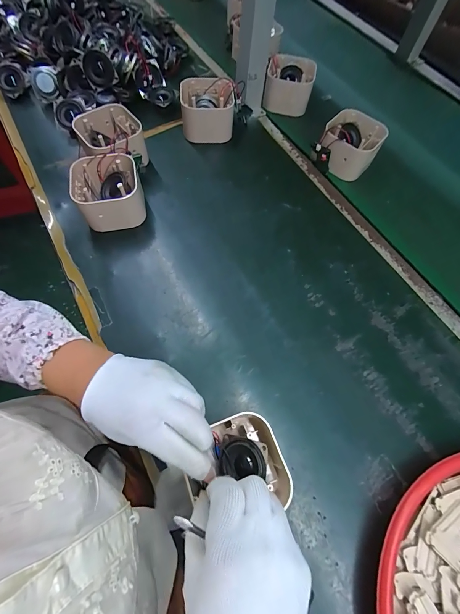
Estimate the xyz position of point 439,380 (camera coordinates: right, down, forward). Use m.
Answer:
(0.259, 0.091, 0.355)

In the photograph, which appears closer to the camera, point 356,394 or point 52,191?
point 356,394

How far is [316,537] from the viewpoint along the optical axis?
0.287m

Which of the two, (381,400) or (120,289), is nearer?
(381,400)

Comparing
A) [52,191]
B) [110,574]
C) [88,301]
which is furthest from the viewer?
[52,191]

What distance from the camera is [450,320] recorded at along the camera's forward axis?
390 millimetres

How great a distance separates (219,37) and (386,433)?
39.00 inches

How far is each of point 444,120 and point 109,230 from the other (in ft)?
2.591

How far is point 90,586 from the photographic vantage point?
7.36 inches

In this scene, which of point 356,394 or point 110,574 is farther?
point 356,394

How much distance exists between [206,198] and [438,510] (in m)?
0.479

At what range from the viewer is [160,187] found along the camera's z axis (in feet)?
1.568

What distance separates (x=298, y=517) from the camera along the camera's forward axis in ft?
0.965

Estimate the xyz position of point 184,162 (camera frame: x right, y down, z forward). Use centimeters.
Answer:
(-7.7, -24.6, 49.0)

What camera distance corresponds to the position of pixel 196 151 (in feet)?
1.650

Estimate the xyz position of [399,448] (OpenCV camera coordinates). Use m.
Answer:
(0.192, 0.160, 0.324)

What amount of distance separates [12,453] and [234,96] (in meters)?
0.550

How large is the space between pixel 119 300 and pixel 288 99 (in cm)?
48.2

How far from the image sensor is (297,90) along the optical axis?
20.55 inches

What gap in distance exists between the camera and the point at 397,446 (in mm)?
325

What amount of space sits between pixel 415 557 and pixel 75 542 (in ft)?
0.992

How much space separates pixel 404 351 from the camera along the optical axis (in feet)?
1.207

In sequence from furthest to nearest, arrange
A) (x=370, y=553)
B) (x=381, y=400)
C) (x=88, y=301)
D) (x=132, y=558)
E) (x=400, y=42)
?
1. (x=400, y=42)
2. (x=88, y=301)
3. (x=381, y=400)
4. (x=370, y=553)
5. (x=132, y=558)
